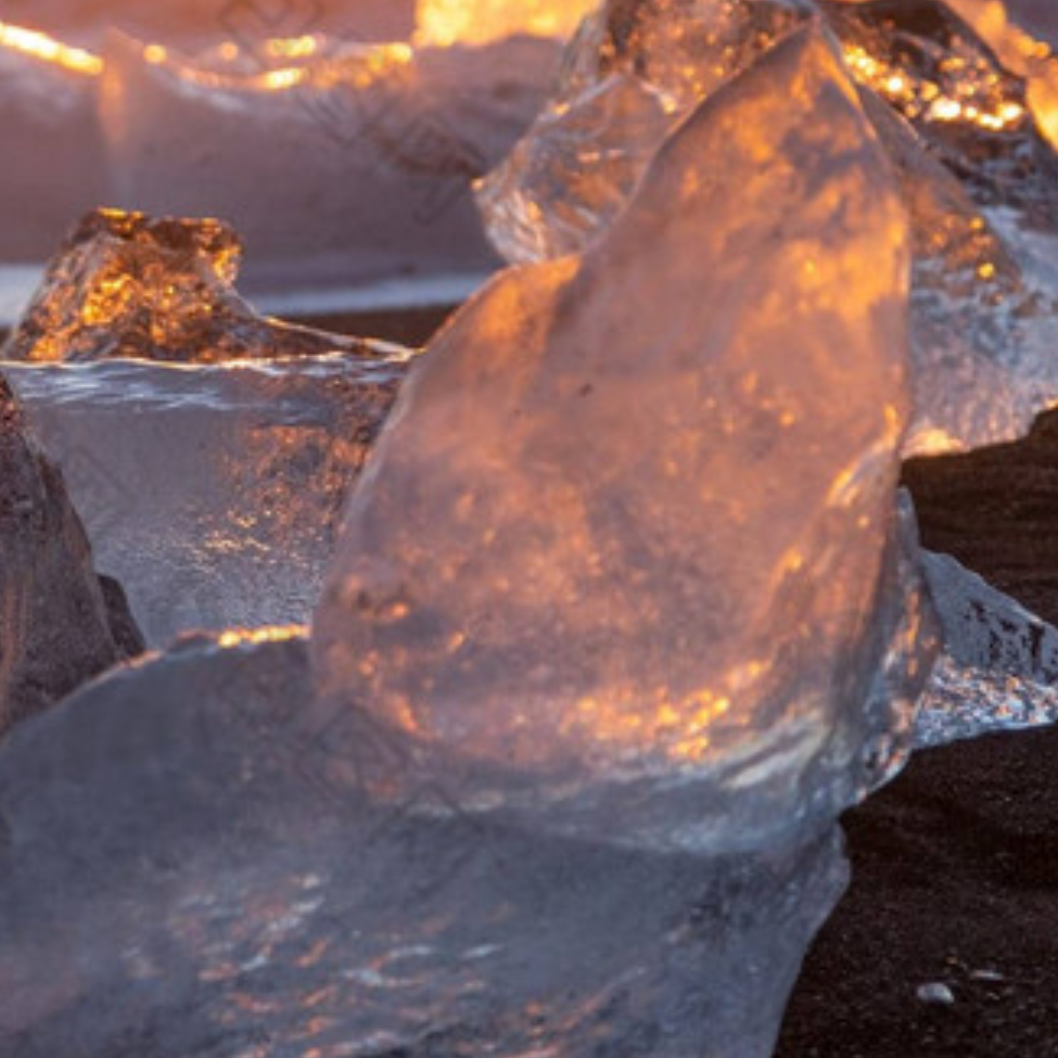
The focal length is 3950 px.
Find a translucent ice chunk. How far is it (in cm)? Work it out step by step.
Location: (659, 496)
Edges: (535, 815), (828, 40)
Apparent span = sqrt((828 - 535)^2 + (815 - 40)^2) = 829 px
Actual span: about 38.0 cm
Distance from the camera = focal length * actual span / apparent span = 3950 * 38.0 / 829 = 181.1 cm
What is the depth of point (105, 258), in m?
2.292
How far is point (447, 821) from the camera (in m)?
1.828
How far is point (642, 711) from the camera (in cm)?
181.0
